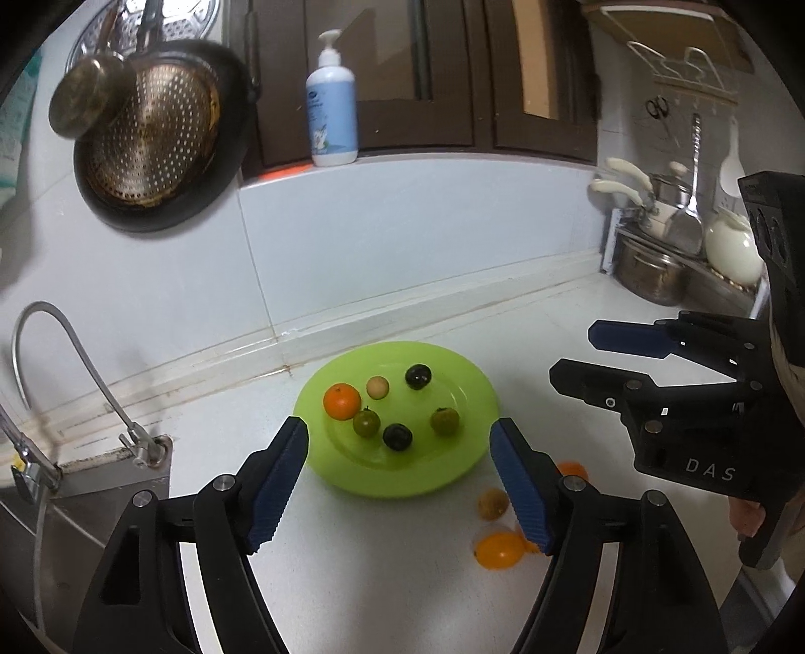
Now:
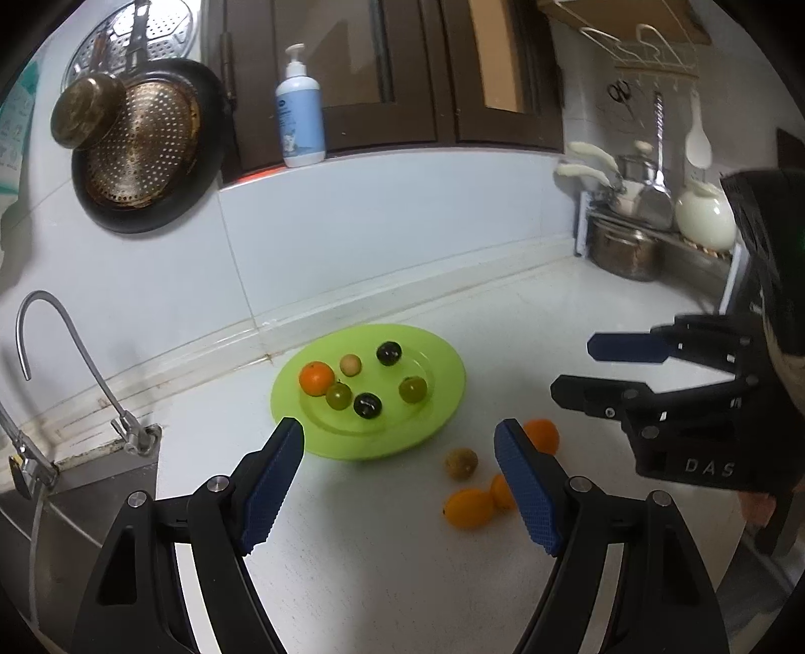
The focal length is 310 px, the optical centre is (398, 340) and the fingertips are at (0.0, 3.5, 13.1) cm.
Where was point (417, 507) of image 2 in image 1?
[447, 547]
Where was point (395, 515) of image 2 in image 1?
[424, 554]
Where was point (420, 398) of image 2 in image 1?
[453, 432]
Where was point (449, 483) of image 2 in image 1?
[480, 523]
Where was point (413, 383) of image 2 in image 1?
[446, 415]
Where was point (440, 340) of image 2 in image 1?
[472, 365]
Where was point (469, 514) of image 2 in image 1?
[498, 554]
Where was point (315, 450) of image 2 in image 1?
[340, 483]
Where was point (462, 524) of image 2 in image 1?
[490, 564]
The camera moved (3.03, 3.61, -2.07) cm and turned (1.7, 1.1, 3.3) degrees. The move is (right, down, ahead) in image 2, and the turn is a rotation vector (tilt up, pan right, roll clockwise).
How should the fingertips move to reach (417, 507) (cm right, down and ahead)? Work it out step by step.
Same point in image 1: (447, 547)
Lens distortion: too large to triangulate
Depth ≈ 22.7 cm
Right of the camera ≈ 1.6 cm
Down from the camera ≈ 13.7 cm
From the fingertips = (right, down, depth) - fingertips = (1.6, 13.7, 22.7) - (0.0, 3.5, 13.1) = (1.6, 10.2, 9.6) cm
Would closing now pinch that exact spot? no
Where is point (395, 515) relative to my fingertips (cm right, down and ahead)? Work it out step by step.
Same point in image 1: (424, 554)
Lens distortion: too large to triangulate
Depth ≈ 22.3 cm
Right of the camera ≈ -0.3 cm
Down from the camera ≈ 14.2 cm
From the fingertips = (right, down, depth) - fingertips = (-0.3, 14.2, 22.3) - (0.0, 3.5, 13.1) = (-0.3, 10.7, 9.2) cm
Would closing now pinch that exact spot? no
